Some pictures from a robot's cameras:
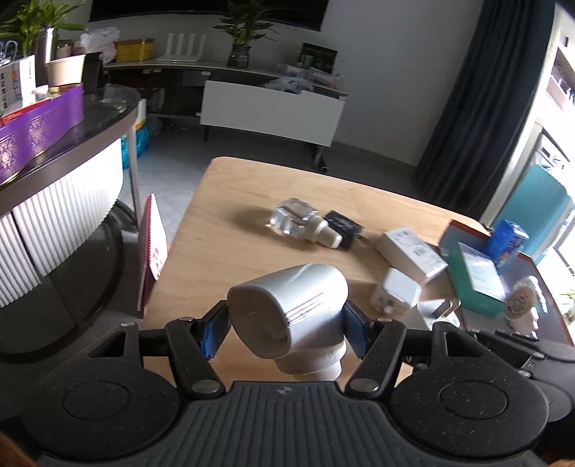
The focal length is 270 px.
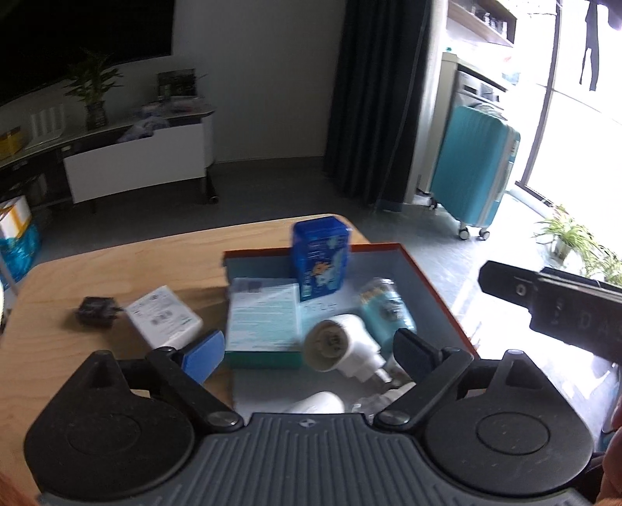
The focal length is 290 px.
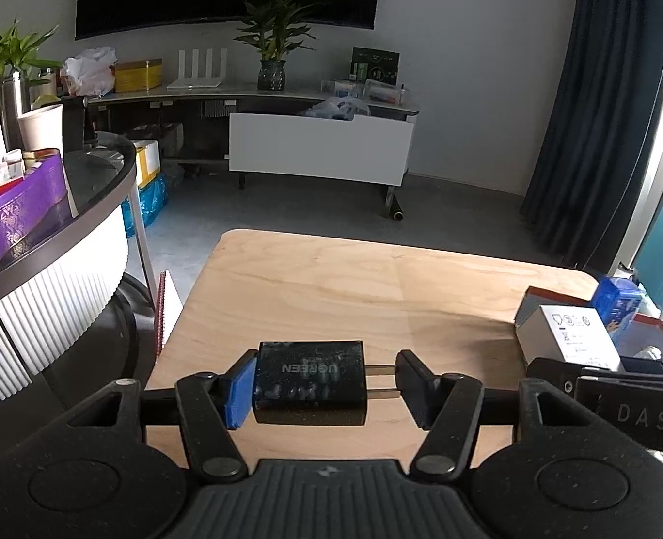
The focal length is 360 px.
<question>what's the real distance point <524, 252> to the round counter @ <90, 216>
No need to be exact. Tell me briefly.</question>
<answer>Straight-line distance, point <524, 252> to the round counter @ <90, 216>: 1412 millimetres.</answer>
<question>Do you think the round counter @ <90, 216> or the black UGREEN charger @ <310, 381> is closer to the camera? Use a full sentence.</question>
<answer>Weighing the round counter @ <90, 216> against the black UGREEN charger @ <310, 381> for camera distance, the nearer is the black UGREEN charger.</answer>
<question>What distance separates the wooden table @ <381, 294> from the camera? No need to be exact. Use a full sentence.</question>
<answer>The distance from the camera to the wooden table @ <381, 294> comes out to 383 millimetres.</answer>
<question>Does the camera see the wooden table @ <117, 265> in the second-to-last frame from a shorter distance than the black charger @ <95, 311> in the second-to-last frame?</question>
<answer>No.</answer>
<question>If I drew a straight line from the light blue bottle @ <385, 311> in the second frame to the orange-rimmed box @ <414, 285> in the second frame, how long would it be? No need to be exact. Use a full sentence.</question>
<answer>The vector from the light blue bottle @ <385, 311> in the second frame to the orange-rimmed box @ <414, 285> in the second frame has a length of 79 millimetres.</answer>
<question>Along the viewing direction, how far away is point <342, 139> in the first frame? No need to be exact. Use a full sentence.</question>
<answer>From where the picture was taken, point <342, 139> in the first frame is about 1532 millimetres away.</answer>
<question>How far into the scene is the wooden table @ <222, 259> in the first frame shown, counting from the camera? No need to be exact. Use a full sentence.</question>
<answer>The z-distance from the camera to the wooden table @ <222, 259> in the first frame shown is 246 millimetres.</answer>
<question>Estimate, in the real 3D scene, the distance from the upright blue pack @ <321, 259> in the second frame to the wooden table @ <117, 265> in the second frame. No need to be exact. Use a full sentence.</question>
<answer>The estimated distance from the wooden table @ <117, 265> in the second frame to the upright blue pack @ <321, 259> in the second frame is 289 millimetres.</answer>
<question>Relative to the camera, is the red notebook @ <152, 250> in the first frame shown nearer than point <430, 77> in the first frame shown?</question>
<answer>Yes.</answer>
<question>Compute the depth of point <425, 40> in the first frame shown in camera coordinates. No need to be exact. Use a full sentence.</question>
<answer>The depth of point <425, 40> in the first frame shown is 1039 millimetres.</answer>
